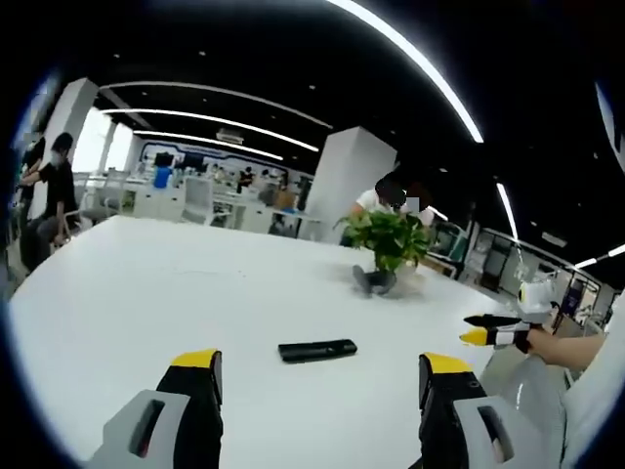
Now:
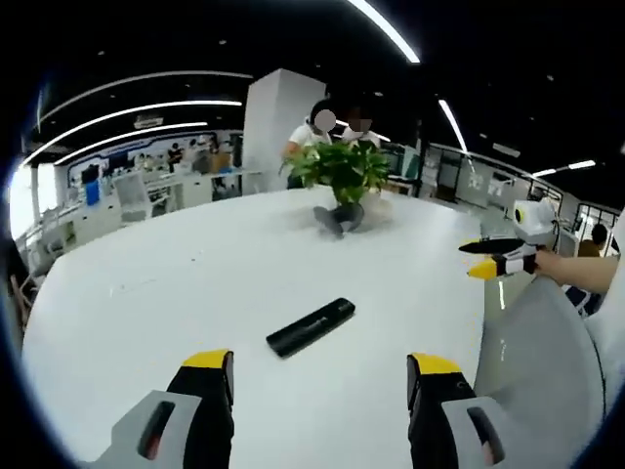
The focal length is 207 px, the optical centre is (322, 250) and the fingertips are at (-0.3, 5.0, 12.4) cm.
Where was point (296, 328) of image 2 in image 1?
[305, 347]
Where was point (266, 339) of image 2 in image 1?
[278, 346]
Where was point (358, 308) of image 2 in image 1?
[360, 351]
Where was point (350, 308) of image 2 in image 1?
[352, 349]
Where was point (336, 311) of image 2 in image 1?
[341, 347]
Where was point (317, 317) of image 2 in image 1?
[325, 346]
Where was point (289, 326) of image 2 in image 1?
[301, 344]
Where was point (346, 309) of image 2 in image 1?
[349, 349]
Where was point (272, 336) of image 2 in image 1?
[285, 346]
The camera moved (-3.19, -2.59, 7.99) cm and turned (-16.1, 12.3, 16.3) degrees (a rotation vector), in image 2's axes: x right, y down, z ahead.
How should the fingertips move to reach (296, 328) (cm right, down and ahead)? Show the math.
In image 1: (305, 347)
Lens distortion: too large to triangulate
Depth ≈ 27.5 cm
Right of the camera ≈ -3.6 cm
Down from the camera ≈ 11.0 cm
From the fingertips = (right, down, depth) − fingertips = (-3.6, 11.0, 27.5) − (-0.3, 5.0, 12.4) = (-3.3, 6.0, 15.1) cm
Between the fingers? no
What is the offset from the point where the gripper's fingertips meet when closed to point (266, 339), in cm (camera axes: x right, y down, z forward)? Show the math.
In image 1: (278, 346)
Lens distortion: too large to triangulate
Depth ≈ 25.4 cm
Right of the camera ≈ -7.7 cm
Down from the camera ≈ 12.0 cm
From the fingertips = (right, down, depth) − fingertips = (-7.7, 12.0, 25.4) − (-0.3, 5.0, 12.4) = (-7.4, 7.0, 13.0) cm
Between the fingers? no
